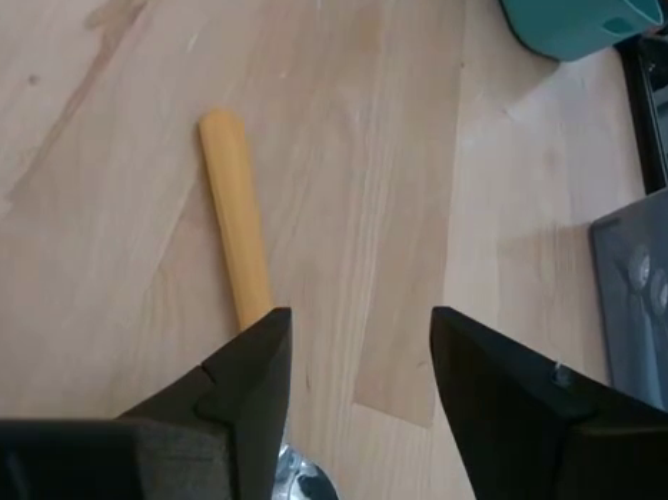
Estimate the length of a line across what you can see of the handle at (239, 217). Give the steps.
True size ≈ 1.7 cm
Endpoints: (218, 221), (259, 214)
Size in pixels = √((259 − 218)² + (221 − 214)²) = 42 px
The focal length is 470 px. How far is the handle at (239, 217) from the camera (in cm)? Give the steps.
Depth = focal length × true size ÷ size in pixels = 470 × 1.7 ÷ 42 = 19.0 cm
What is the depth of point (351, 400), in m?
0.188
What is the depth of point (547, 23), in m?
0.388
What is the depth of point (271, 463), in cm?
8.3
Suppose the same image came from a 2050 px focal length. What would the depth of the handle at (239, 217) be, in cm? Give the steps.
Depth = focal length × true size ÷ size in pixels = 2050 × 1.7 ÷ 42 = 83.0 cm
